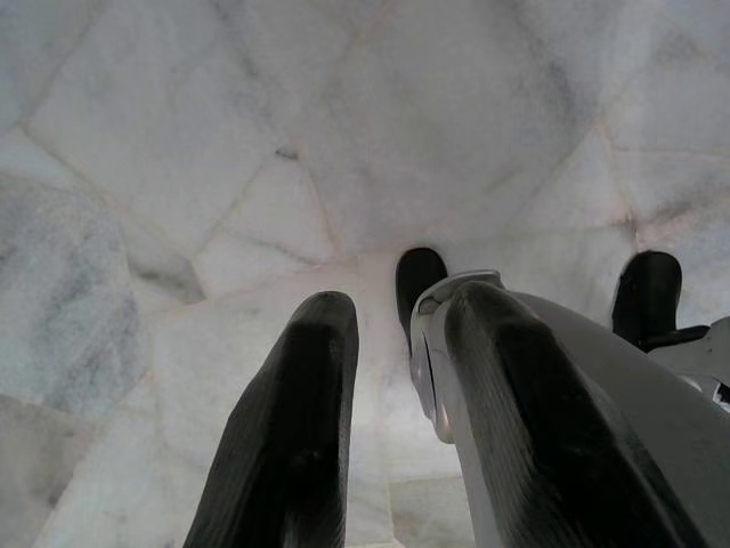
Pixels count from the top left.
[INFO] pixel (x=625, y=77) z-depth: 59.8cm
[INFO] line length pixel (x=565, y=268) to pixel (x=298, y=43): 46.9cm
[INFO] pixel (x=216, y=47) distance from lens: 62.5cm
